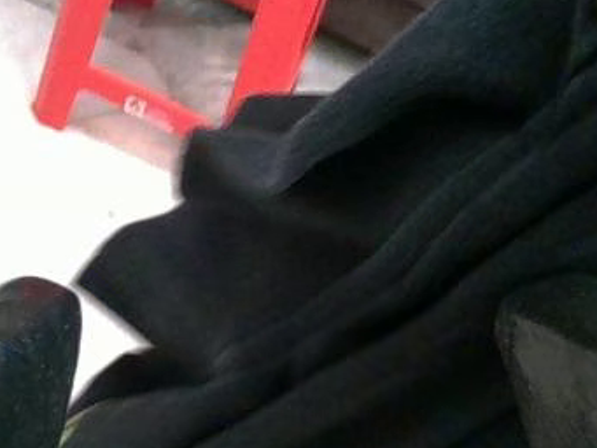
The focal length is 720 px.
> What's the spatial distance between point 41,328 and point 512,345? Give it in centimeters. Number only.
6.0
> Distance between point 21,317 and point 531,249 please
Give it in centimeters. Number only.
6.8
> Tell me how far into the scene point 485,118 sits, measured from the camera. Give it in centimeters. Number only.
11.6
> what is distance of point 58,319 to the camera
Give it in centimeters. Number only.
8.8
> Could you estimate how far point 519,69 is from the camera? Give it in centimeters. Number only.
11.2
> Say whether point 512,345 is located less than 20 cm from the camera that shot this.
Yes.
